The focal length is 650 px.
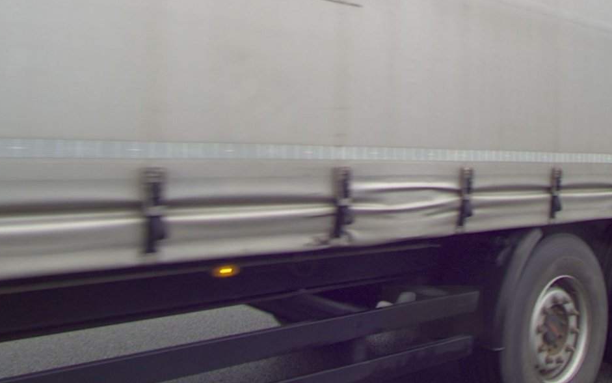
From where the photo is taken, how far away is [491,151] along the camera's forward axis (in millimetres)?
2881

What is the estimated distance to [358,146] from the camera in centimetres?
240

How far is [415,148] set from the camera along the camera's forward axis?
2.56 meters

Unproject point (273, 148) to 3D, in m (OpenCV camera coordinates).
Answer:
(-0.11, -0.14, 2.21)

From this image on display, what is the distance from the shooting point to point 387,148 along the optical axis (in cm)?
248

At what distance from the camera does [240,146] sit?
2.16 metres

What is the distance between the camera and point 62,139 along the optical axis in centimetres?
182

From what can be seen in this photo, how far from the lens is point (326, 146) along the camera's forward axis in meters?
2.32

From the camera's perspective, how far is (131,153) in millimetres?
1969

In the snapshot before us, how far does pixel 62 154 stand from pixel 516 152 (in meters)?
2.01

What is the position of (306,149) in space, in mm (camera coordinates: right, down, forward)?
(3, -144, 2279)

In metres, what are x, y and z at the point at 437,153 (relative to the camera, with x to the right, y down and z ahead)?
(0.55, -0.15, 2.64)

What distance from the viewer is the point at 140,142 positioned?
1.95m
